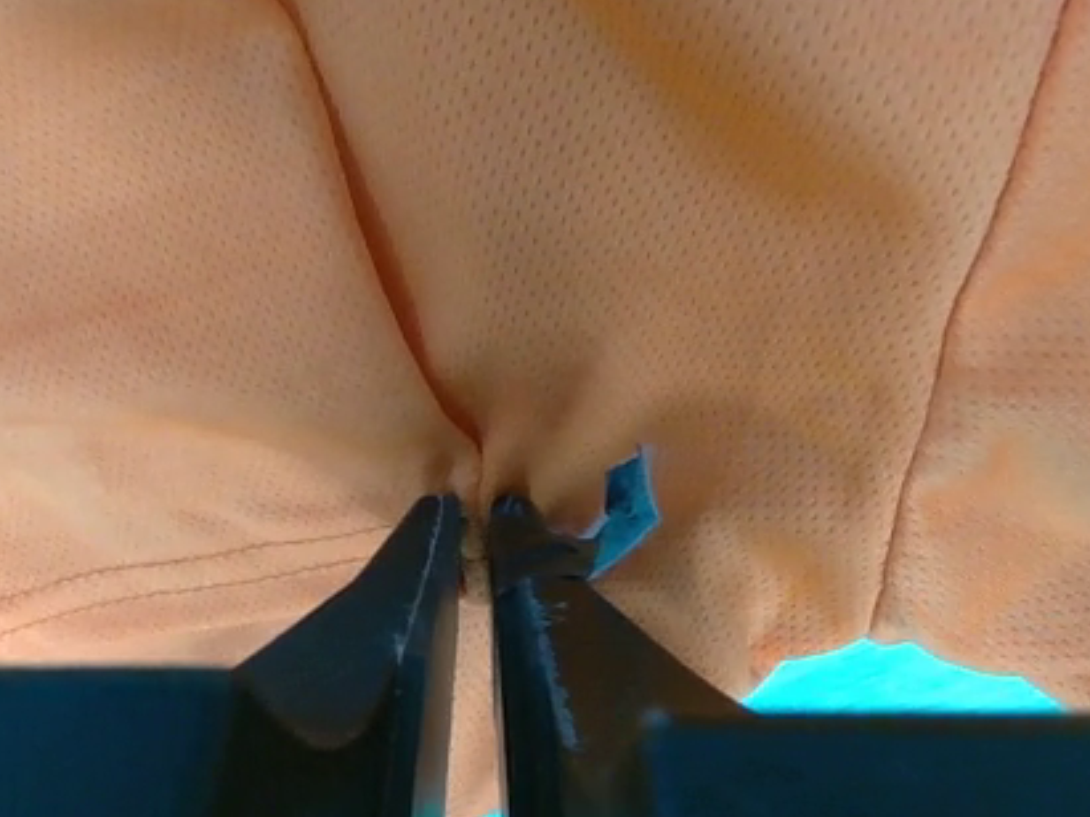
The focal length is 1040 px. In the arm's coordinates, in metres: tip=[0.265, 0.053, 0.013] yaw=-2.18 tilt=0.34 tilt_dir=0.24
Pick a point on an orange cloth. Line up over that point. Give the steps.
Orange cloth: at (179, 168)
Spot straight below the gripper: (475, 518)
Error right in the image ≈ -0.036 m
Error up in the image ≈ 0.050 m
Image right, in the arm's axes = (cos(yaw), sin(yaw)) = (cos(-2.18), sin(-2.18)) = (-0.572, -0.820)
Image up, in the arm's axes = (-sin(yaw), cos(yaw)) = (0.820, -0.572)
Move = error right × image right + error up × image up = -0.036 × (-0.572, -0.820) + 0.050 × (0.820, -0.572) = (0.062, 0.001) m
New position = tip + move = (0.265, 0.053) + (0.062, 0.001) = (0.327, 0.054) m
Distance to move = √(0.062² + 0.001²) = 0.062 m
Already lined up (within 0.02 m)? 0.062 ≥ 0.02, so no
